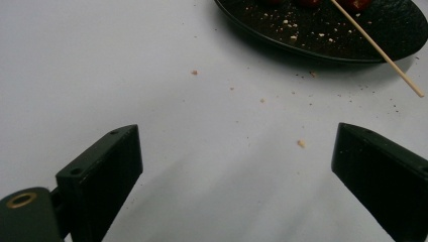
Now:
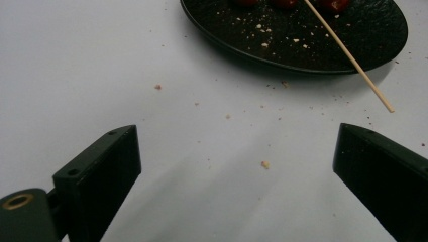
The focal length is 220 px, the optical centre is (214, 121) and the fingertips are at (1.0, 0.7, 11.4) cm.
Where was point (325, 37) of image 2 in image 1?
[348, 33]
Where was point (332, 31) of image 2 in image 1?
[358, 25]
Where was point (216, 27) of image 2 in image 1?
[246, 20]
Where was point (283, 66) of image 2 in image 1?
[312, 54]
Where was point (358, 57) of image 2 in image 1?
[383, 50]
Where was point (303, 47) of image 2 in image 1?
[329, 41]
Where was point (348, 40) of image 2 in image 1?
[371, 36]
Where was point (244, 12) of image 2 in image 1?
[270, 9]
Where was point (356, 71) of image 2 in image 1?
[384, 60]
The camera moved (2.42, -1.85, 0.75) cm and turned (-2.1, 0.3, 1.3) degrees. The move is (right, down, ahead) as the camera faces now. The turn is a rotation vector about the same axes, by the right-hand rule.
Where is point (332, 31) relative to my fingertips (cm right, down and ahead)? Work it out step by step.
Match in image 1: (358, 25)
Lens distortion: small
With the camera's turn undone = (358, 25) rotated by (2.1, -0.3, -1.3) degrees = (356, 12)
Shift in x = 356 - 332 = 24 px
Pixels from centre = 356 - 214 = 142 px
Depth = (focal length · move right - pixels from centre · move ahead) / shift = (220 · 2.42 - 142 · 0.75) / 24 = (532.4 - 106.5) / 24 = 425.9 / 24 = 17.7 cm
Right of the camera ≈ 9.6 cm
Down from the camera ≈ -7.3 cm
Offset = (right, down, depth) - fingertips = (9.6, -7.3, 17.7) - (1.0, 0.7, 11.4) = (8.6, -8.0, 6.3) cm
Would closing now pinch that exact spot? no
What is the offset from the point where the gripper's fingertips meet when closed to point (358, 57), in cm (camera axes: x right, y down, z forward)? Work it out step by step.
Match in image 1: (383, 50)
Lens distortion: small
With the camera's turn undone = (383, 50) rotated by (2.1, -0.3, -1.3) degrees = (382, 37)
Shift in x = 382 - 358 = 24 px
Pixels from centre = 382 - 214 = 168 px
Depth = (focal length · move right - pixels from centre · move ahead) / shift = (220 · 2.42 - 168 · 0.75) / 24 = (532.4 - 126) / 24 = 406.4 / 24 = 16.9 cm
Right of the camera = (x - centre x) · depth / focal length = (358 - 214) · 16.9 / 220 = 11.1 cm
Down from the camera = (y - centre y) · depth / focal length = (57 - 121) · 16.9 / 220 = -4.9 cm
Offset = (right, down, depth) - fingertips = (11.1, -4.9, 16.9) - (1.0, 0.7, 11.4) = (10.1, -5.6, 5.5) cm
Would closing now pinch that exact spot? no
